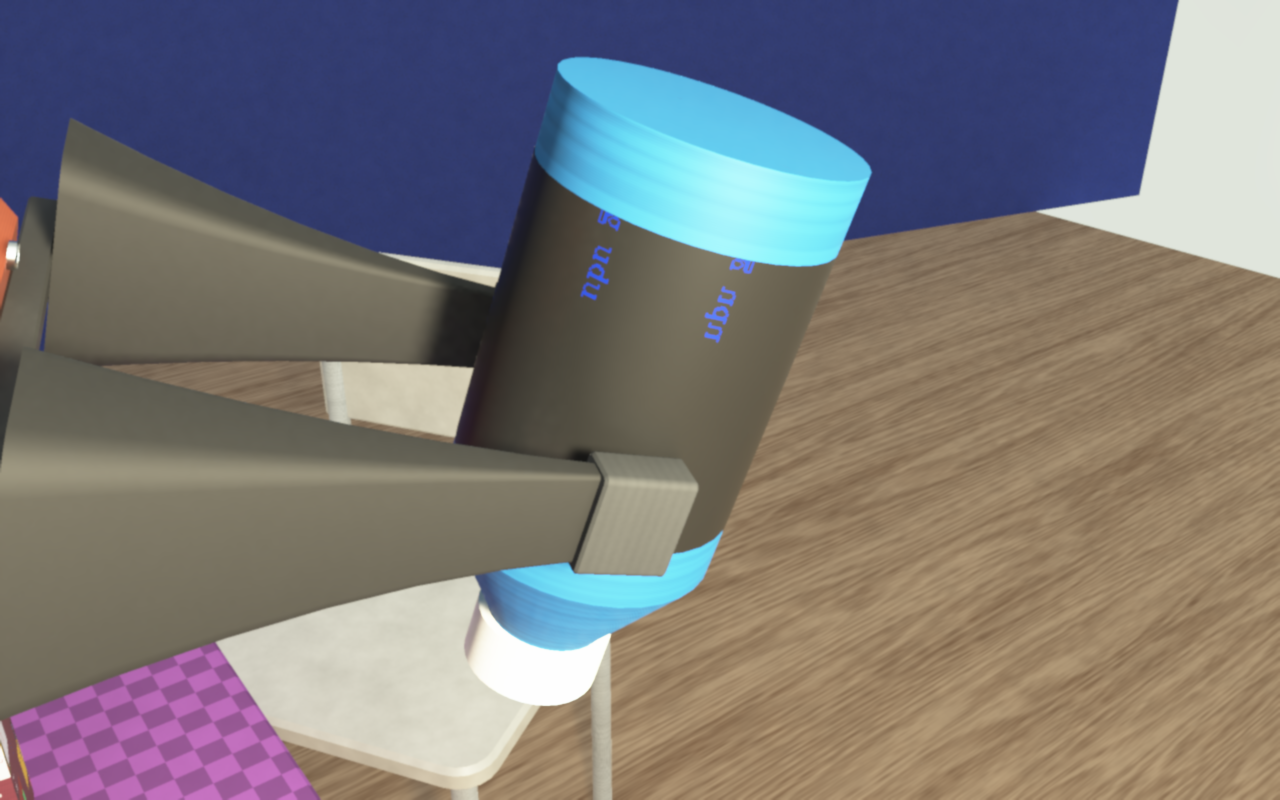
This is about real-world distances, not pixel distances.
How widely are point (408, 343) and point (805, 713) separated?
1781 millimetres

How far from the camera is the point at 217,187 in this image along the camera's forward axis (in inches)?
124.65

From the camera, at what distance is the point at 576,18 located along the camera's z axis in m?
3.40

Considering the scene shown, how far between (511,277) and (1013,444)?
2728 mm

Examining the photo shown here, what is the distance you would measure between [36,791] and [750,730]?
1.46 m

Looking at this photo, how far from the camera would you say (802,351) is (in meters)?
3.26

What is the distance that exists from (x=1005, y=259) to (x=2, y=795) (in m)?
3.91

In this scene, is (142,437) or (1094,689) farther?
(1094,689)

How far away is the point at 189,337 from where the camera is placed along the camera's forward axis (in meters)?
0.22

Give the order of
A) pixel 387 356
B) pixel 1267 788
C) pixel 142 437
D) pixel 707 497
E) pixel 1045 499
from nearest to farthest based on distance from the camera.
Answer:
pixel 142 437
pixel 707 497
pixel 387 356
pixel 1267 788
pixel 1045 499

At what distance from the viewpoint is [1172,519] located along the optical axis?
2.45 m

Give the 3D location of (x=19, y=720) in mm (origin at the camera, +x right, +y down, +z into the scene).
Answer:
(-318, 164, 578)

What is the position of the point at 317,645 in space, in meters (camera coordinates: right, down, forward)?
(-0.383, 0.291, 1.337)

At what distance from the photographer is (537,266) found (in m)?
0.19

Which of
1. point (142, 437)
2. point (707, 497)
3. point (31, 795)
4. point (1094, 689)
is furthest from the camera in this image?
point (1094, 689)

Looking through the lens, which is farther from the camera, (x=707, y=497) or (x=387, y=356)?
(x=387, y=356)

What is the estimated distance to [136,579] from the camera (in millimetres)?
143

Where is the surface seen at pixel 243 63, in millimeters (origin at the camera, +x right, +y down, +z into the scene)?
(-1078, -915, 3065)

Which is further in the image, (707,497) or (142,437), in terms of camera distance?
(707,497)

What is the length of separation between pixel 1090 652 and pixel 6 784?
6.366 ft

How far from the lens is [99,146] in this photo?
8.27 inches

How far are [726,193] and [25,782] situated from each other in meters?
0.49

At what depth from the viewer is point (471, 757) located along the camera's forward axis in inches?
46.22
